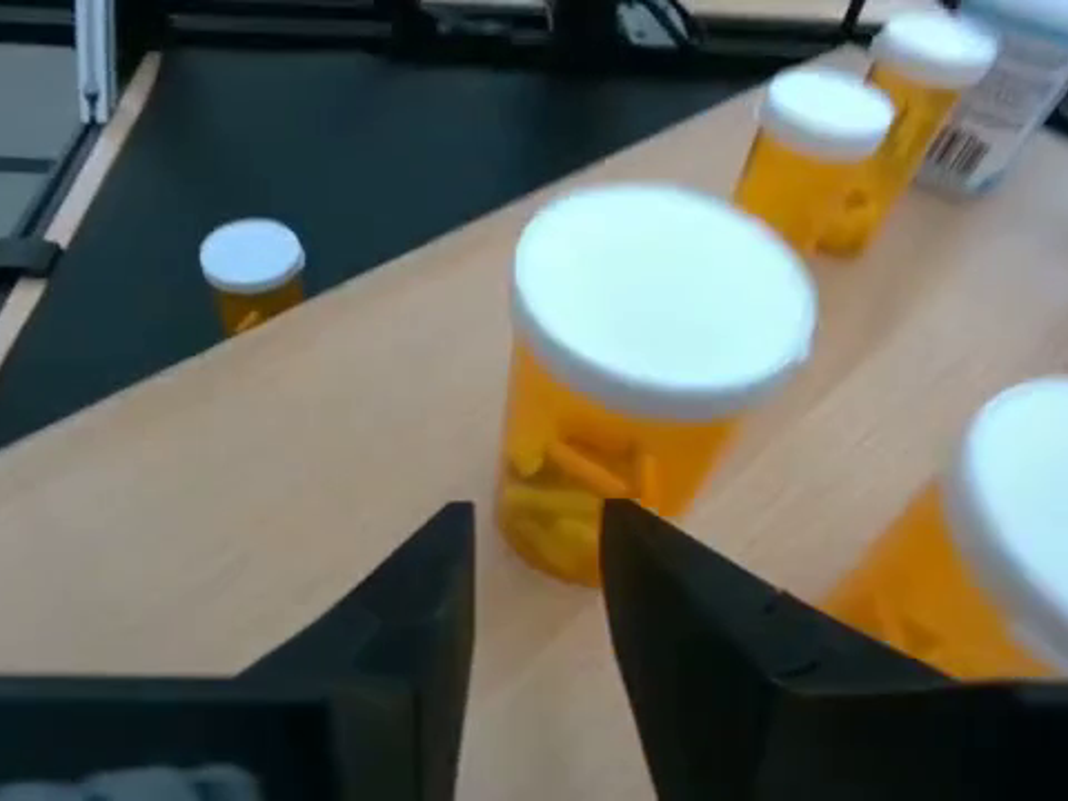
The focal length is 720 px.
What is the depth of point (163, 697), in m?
0.035
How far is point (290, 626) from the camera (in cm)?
13.7
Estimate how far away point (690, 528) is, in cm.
15.5
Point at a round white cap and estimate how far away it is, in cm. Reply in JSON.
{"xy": [664, 290], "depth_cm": 10.7}
